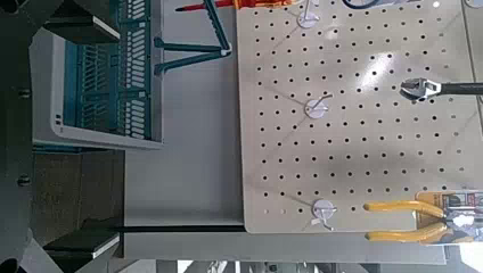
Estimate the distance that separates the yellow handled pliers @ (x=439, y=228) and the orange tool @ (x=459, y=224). about 2.5 cm
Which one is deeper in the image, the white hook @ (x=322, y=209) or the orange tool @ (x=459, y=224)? the white hook
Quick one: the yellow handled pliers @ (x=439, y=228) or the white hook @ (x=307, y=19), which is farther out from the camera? the white hook
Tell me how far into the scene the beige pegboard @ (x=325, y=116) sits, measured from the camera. about 43.4 cm
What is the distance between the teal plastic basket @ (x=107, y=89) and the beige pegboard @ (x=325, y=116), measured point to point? about 36.7 cm
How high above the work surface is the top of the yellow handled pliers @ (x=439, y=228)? about 12.1 cm
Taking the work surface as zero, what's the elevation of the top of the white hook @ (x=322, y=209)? about 9.8 cm
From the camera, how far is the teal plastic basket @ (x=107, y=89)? about 39.4 cm
